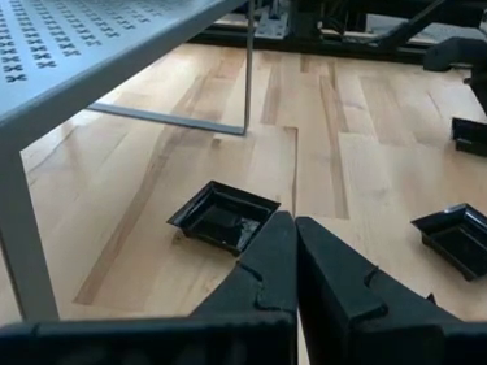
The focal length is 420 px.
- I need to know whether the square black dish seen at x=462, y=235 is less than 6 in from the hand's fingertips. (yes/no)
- no
